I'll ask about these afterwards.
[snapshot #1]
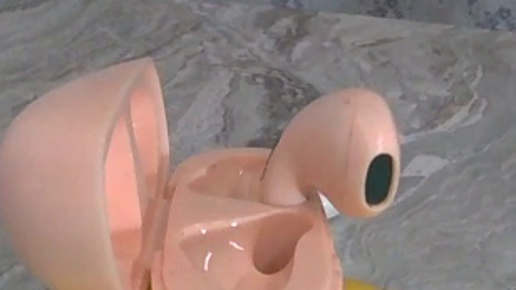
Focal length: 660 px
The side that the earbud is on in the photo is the right.
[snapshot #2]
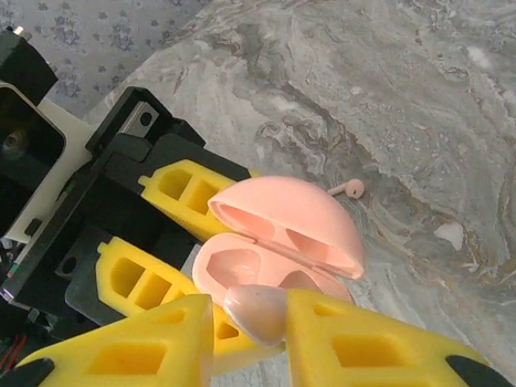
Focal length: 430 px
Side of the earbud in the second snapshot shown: right.
